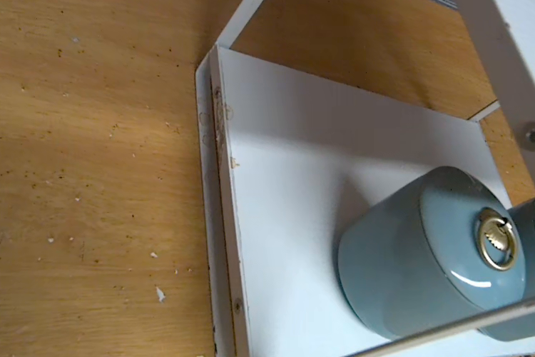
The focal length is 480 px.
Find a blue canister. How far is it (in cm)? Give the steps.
Pixel: (428, 258)
Opposite edges: (339, 279), (513, 222)
Size in pixels = sqrt((513 - 339)**2 + (279 - 222)**2) = 183 px
Real size ~ 9.5 cm
Distance = focal length * real size / size in pixels = 480 * 9.5 / 183 = 24.9 cm
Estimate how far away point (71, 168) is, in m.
0.27
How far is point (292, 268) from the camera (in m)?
0.27
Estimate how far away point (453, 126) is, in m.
0.44
